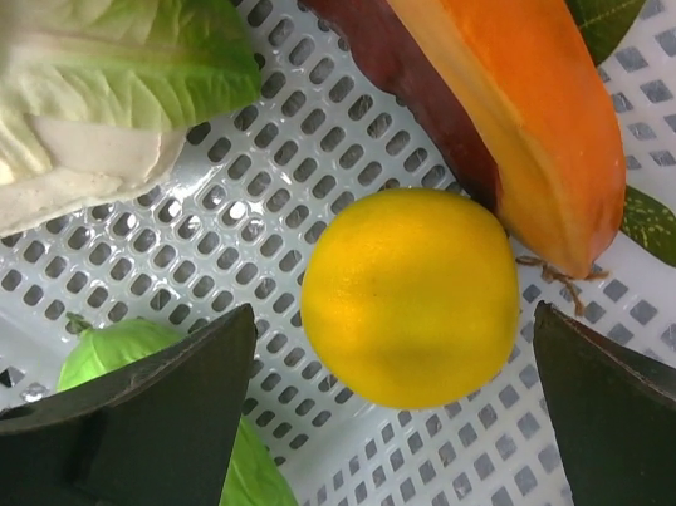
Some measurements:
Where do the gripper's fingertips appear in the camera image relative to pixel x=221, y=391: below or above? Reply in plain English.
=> The gripper's fingertips appear above pixel x=221, y=391 in the camera image.
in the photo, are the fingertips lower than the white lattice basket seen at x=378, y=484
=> No.
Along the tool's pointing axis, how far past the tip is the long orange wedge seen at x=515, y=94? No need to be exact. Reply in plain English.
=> The long orange wedge seen at x=515, y=94 is 0.01 m ahead.
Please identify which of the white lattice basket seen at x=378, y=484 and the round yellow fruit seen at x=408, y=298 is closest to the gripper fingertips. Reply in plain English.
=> Closest is the round yellow fruit.
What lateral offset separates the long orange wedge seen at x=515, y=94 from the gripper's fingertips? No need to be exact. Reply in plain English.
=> Maybe 0.03 m to the right.
